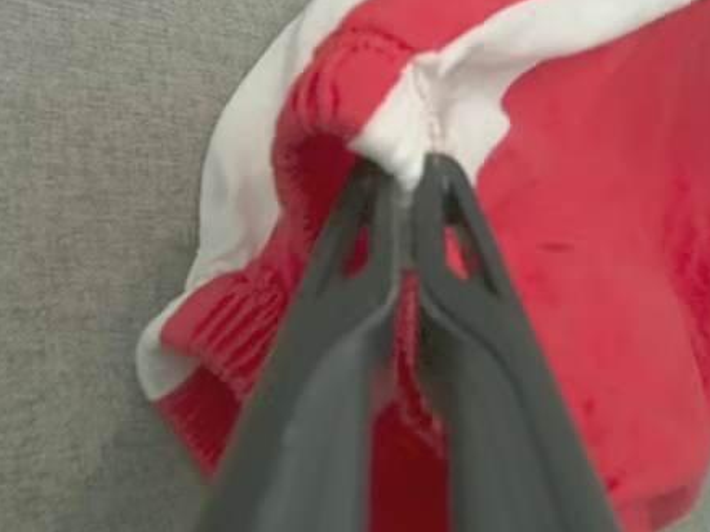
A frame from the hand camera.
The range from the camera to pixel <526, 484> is 2.6 in.
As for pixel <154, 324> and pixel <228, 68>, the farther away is pixel <228, 68>.
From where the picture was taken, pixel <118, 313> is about 6.1 in away.
